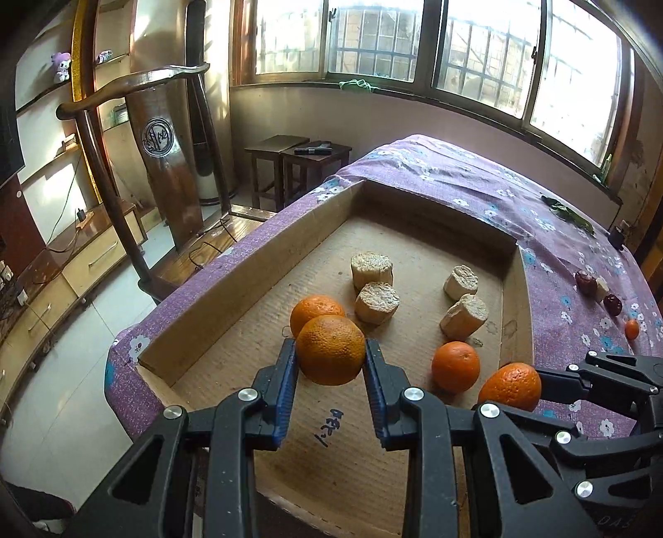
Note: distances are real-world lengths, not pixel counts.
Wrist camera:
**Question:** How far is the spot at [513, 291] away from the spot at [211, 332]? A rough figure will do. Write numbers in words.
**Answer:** ten inches

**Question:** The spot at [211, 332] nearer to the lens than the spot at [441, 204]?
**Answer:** yes

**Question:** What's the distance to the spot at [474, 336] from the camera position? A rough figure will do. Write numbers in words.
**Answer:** seven inches

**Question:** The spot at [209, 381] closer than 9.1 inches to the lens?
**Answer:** yes

